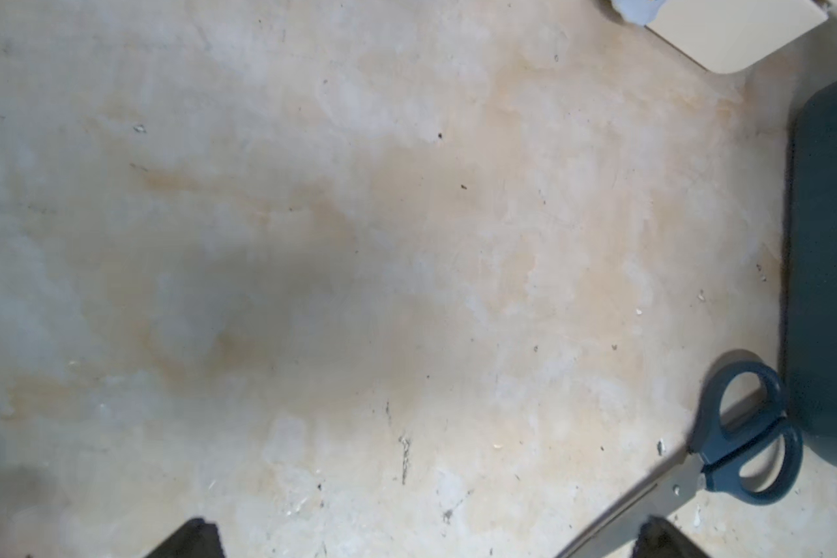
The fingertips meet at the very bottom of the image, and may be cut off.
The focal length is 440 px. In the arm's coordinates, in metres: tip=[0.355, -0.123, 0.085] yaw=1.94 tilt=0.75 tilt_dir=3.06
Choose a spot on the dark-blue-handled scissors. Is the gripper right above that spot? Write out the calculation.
Dark-blue-handled scissors: pixel (722, 450)
Going straight down, the gripper lands at: (364, 477)
Gap right in the picture ~ 0.173 m
Gap up in the picture ~ 0.000 m
Picture right, in the arm's axes = (cos(yaw), sin(yaw)) = (cos(1.94), sin(1.94)) = (-0.361, 0.933)
Picture up, in the arm's axes = (-sin(yaw), cos(yaw)) = (-0.933, -0.361)
Move = gap right * picture right + gap up * picture up = 0.173 * (-0.361, 0.933) + 0.000 * (-0.933, -0.361) = (-0.062, 0.161) m
Target = tip + move = (0.355, -0.123) + (-0.062, 0.161) = (0.293, 0.038) m
Distance to move = sqrt((-0.062)**2 + 0.161**2) = 0.173 m
Lined up (within 0.02 m)? 0.173 >= 0.02, so no
